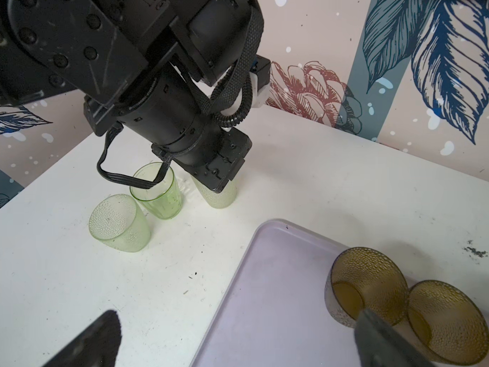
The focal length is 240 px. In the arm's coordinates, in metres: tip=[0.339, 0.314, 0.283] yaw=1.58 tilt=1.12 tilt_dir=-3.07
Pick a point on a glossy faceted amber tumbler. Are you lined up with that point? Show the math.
Glossy faceted amber tumbler: at (365, 280)
Going straight down, the gripper lands at: (260, 359)
Gap right in the picture ≈ 0.141 m
Gap up in the picture ≈ 0.075 m
Picture right, in the arm's axes = (cos(yaw), sin(yaw)) = (cos(1.58), sin(1.58)) = (-0.009, 1.000)
Picture up, in the arm's axes = (-sin(yaw), cos(yaw)) = (-1.000, -0.009)
Move = gap right * picture right + gap up * picture up = 0.141 * (-0.009, 1.000) + 0.075 * (-1.000, -0.009) = (-0.076, 0.140) m
Target = tip + move = (0.339, 0.314) + (-0.076, 0.140) = (0.263, 0.454) m
Length of the move = sqrt((-0.076)^2 + 0.140^2) = 0.159 m
Lined up (within 0.02 m)? 0.159 >= 0.02, so no
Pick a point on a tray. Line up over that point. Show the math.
Tray: at (276, 351)
Going straight down, the gripper lands at: (260, 359)
Gap right in the picture ≈ 0.022 m
Gap up in the picture ≈ 0.008 m
Picture right, in the arm's axes = (cos(yaw), sin(yaw)) = (cos(1.58), sin(1.58)) = (-0.009, 1.000)
Picture up, in the arm's axes = (-sin(yaw), cos(yaw)) = (-1.000, -0.009)
Move = gap right * picture right + gap up * picture up = 0.022 * (-0.009, 1.000) + 0.008 * (-1.000, -0.009) = (-0.008, 0.022) m
Target = tip + move = (0.339, 0.314) + (-0.008, 0.022) = (0.331, 0.336) m
Length of the move = sqrt((-0.008)^2 + 0.022^2) = 0.023 m
Lined up before the move (within 0.02 m)? 0.023 >= 0.02, so no
